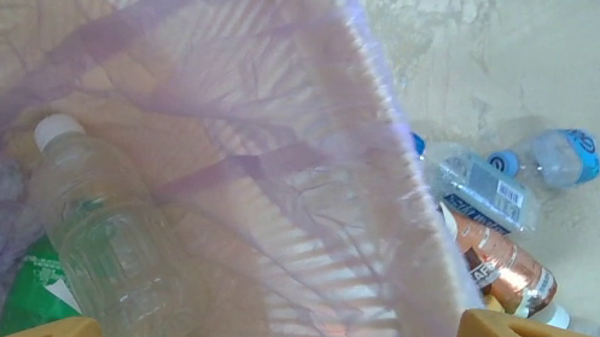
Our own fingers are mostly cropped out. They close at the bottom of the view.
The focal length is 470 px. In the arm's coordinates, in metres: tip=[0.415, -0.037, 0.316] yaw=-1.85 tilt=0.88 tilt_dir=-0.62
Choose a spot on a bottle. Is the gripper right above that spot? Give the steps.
Bottle: at (122, 260)
Going straight down, the gripper lands at: (151, 333)
Gap right in the image ~ -0.018 m
Gap up in the image ~ 0.037 m
Image right, in the arm's axes = (cos(yaw), sin(yaw)) = (cos(-1.85), sin(-1.85)) = (-0.276, -0.961)
Image up, in the arm's axes = (-sin(yaw), cos(yaw)) = (0.961, -0.276)
Move = gap right * image right + gap up * image up = -0.018 * (-0.276, -0.961) + 0.037 * (0.961, -0.276) = (0.041, 0.007) m
Goal = tip + move = (0.415, -0.037) + (0.041, 0.007) = (0.456, -0.030) m
Distance to move = sqrt(0.041**2 + 0.007**2) = 0.042 m
Lined up (within 0.02 m)? 0.042 >= 0.02, so no
